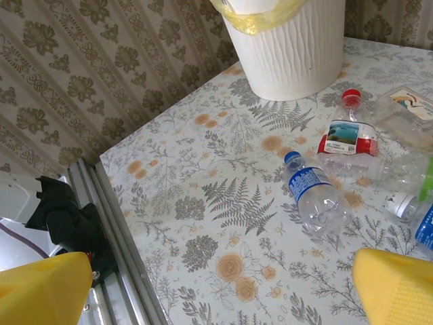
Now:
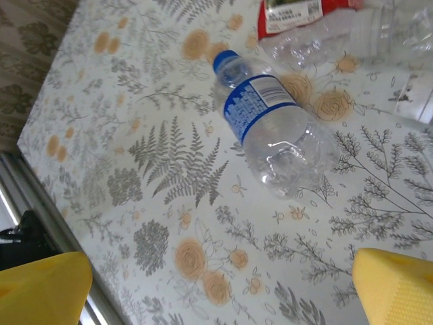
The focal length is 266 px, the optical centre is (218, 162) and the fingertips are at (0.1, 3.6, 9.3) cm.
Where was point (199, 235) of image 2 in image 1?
[242, 252]
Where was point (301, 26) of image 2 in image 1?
[343, 154]
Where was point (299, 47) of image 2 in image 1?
[338, 164]
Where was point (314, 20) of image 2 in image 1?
[351, 153]
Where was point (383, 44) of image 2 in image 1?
[384, 176]
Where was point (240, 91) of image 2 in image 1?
[305, 171]
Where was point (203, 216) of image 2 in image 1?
[249, 241]
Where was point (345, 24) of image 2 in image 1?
[366, 161]
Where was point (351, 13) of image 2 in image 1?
[370, 157]
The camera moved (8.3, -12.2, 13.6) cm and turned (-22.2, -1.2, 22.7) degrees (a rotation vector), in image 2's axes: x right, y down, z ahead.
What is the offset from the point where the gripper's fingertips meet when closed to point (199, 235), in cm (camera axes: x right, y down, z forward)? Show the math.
In image 1: (242, 252)
Lens distortion: small
Without the rotation = (242, 252) rotated by (22.2, 1.2, -22.7) degrees = (258, 132)
Shift in y = 132 − 235 = -103 px
Pixels from centre = 132 − 162 = -30 px
Depth = (focal length × move down − pixels from centre × move ahead) ÷ shift = (266 × (-12.2) − (-30) × 13.6) ÷ (-103) = (-3245.2 − (-408)) ÷ (-103) = -2837.2 ÷ (-103) = 27.5 cm
Right of the camera = (x − centre x) × depth ÷ focal length = (199 − 218) × 27.5 ÷ 266 = -2.0 cm
Down from the camera = (y − centre y) × depth ÷ focal length = (235 − 162) × 27.5 ÷ 266 = 7.5 cm
From the fingertips = (right, down, depth) − fingertips = (-2.0, 7.5, 27.5) − (0.1, 3.6, 9.3) = (-2.1, 3.9, 18.2) cm
Between the fingers? no
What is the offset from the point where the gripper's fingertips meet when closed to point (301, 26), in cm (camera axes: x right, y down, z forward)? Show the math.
In image 1: (343, 154)
Lens distortion: small
Without the rotation = (343, 154) rotated by (22.2, 1.2, -22.7) degrees = (330, -13)
Shift in y = -13 − 26 = -39 px
Pixels from centre = -13 − 162 = -175 px
Depth = (focal length × move down − pixels from centre × move ahead) ÷ shift = (266 × (-12.2) − (-175) × 13.6) ÷ (-39) = (-3245.2 − (-2380)) ÷ (-39) = -865.2 ÷ (-39) = 22.2 cm
Right of the camera = (x − centre x) × depth ÷ focal length = (301 − 218) × 22.2 ÷ 266 = 6.9 cm
Down from the camera = (y − centre y) × depth ÷ focal length = (26 − 162) × 22.2 ÷ 266 = -11.4 cm
From the fingertips = (right, down, depth) − fingertips = (6.9, -11.4, 22.2) − (0.1, 3.6, 9.3) = (6.8, -15.0, 12.9) cm
Between the fingers? no
